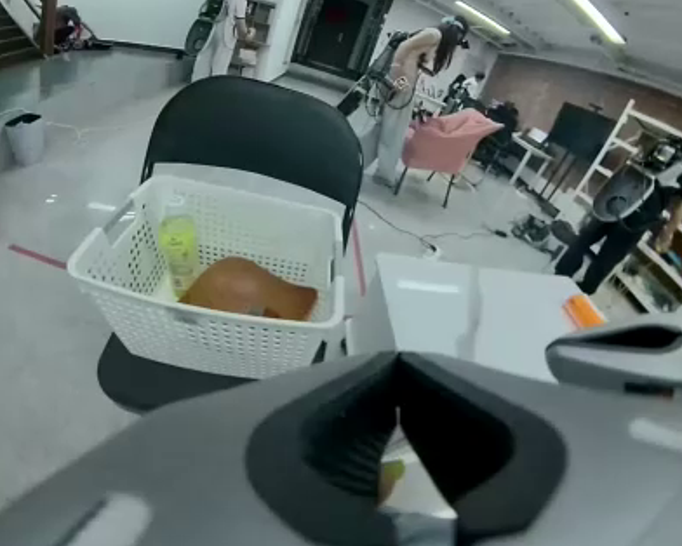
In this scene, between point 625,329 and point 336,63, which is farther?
point 336,63

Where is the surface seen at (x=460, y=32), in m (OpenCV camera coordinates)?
(0.762, -1.648, 1.204)

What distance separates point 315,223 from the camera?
0.49 metres

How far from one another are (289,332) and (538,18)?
5.63m

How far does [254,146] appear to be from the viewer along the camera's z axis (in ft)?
1.57

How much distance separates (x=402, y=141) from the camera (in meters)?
1.83

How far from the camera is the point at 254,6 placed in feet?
7.94

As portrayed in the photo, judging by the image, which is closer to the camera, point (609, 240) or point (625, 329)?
point (625, 329)

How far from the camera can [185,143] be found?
451 millimetres

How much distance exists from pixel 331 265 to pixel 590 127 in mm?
4437

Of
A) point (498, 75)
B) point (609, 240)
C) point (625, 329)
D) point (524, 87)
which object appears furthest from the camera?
point (498, 75)

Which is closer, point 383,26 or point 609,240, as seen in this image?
point 609,240

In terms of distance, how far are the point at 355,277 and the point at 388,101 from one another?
1.30 metres

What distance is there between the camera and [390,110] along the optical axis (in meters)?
1.64

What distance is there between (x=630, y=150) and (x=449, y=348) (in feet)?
11.72

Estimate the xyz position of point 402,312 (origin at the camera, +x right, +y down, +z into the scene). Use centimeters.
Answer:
(14.1, 9.4, 60.5)

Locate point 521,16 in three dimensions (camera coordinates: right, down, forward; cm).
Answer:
(302.3, -448.1, 252.9)

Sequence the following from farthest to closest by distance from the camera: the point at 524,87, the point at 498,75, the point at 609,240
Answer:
the point at 498,75 → the point at 524,87 → the point at 609,240

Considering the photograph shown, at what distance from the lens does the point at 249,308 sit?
51.5cm

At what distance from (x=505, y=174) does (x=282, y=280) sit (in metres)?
4.91

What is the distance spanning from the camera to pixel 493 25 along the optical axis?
2.95 m

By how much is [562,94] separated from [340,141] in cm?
536.8

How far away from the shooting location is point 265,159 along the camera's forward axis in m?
0.49
